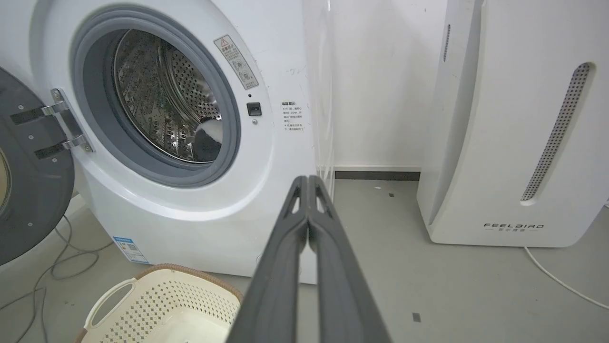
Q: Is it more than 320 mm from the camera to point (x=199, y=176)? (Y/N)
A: Y
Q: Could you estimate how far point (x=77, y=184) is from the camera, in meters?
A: 0.560 m
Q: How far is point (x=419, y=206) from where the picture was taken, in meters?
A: 0.784 m
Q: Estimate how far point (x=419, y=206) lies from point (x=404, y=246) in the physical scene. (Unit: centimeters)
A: 16.0 cm
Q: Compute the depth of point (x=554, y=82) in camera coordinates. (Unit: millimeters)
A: 393 mm
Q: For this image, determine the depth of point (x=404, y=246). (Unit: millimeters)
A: 703 mm
